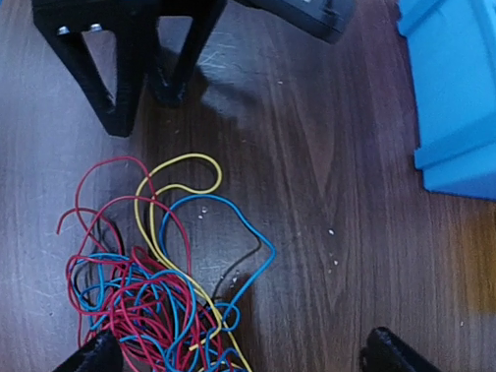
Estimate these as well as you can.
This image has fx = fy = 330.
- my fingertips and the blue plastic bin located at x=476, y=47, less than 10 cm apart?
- No.
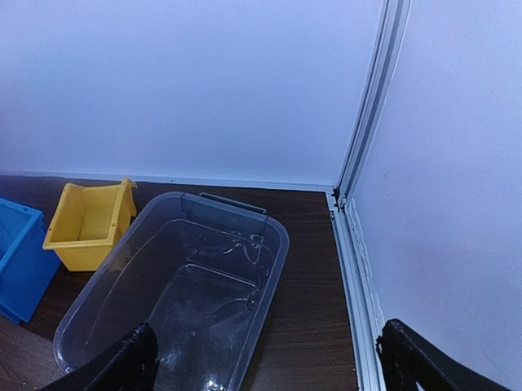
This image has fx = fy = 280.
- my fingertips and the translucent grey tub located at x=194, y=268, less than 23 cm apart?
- No.
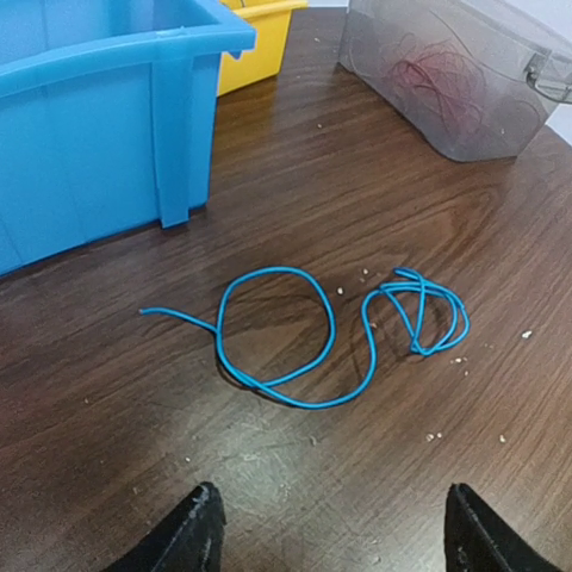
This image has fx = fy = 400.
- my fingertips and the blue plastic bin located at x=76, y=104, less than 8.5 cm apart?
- No.
